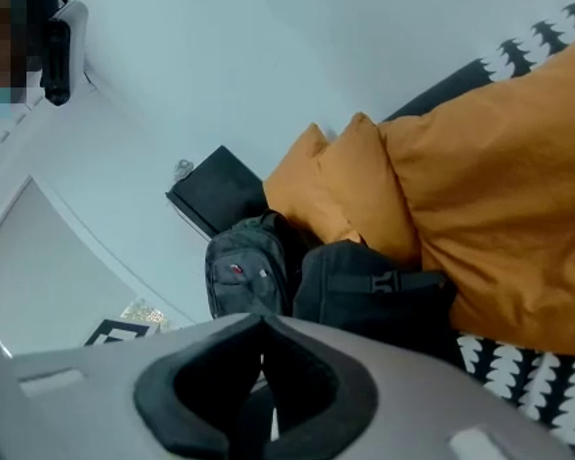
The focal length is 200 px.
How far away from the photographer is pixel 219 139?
103.4 centimetres

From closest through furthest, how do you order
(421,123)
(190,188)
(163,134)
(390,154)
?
(421,123)
(390,154)
(190,188)
(163,134)

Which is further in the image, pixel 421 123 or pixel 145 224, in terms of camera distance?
pixel 145 224

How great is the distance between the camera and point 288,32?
1.280ft

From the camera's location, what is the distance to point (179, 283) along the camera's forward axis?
1544mm

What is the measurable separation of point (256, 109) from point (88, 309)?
2245 millimetres

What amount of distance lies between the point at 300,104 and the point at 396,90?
11.84 inches

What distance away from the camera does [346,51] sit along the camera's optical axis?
369 mm

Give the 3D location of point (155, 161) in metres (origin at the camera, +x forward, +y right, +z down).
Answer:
(1.506, -1.175, -0.614)

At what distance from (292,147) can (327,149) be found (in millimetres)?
178

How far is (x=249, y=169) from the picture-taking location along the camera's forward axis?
110.6cm

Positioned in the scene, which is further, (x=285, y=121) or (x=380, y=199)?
(x=285, y=121)

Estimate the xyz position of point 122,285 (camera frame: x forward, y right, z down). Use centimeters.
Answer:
(147.1, -150.2, 54.4)

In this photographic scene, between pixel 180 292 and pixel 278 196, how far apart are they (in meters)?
1.352

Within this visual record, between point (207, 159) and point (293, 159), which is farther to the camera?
point (207, 159)

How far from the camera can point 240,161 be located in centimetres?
109.0

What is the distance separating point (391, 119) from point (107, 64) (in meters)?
2.057

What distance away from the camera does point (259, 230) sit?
527 mm

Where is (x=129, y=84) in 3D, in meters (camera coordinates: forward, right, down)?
(1.032, -1.193, -1.120)

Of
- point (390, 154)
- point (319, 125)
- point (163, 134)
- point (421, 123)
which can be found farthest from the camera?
point (163, 134)

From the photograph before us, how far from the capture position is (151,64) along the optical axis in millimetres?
744

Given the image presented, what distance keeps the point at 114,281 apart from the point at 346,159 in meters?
2.090

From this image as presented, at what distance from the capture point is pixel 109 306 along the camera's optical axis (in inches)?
55.39
